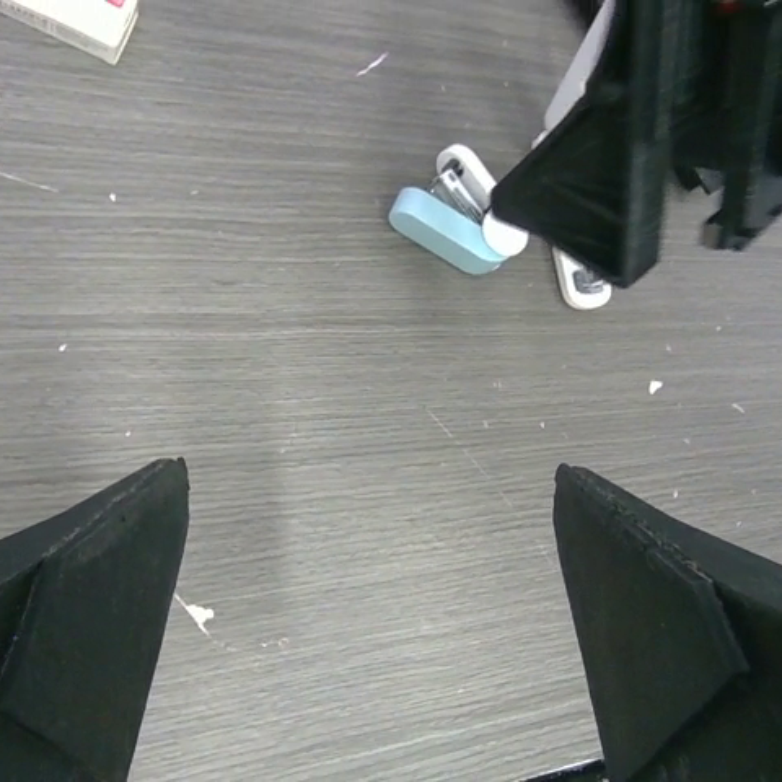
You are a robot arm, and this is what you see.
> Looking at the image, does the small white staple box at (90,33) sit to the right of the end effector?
no
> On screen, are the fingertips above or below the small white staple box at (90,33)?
below
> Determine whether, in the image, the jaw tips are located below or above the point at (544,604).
above
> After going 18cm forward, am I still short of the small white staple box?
yes
